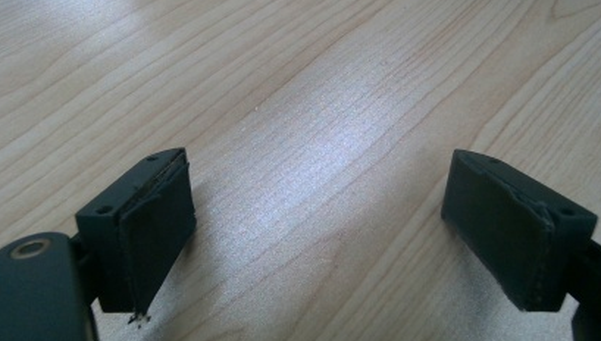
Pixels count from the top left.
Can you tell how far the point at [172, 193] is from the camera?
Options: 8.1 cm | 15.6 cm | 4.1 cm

8.1 cm

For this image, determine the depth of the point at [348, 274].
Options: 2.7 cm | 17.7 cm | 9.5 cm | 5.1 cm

9.5 cm

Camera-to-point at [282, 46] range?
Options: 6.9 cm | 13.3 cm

13.3 cm

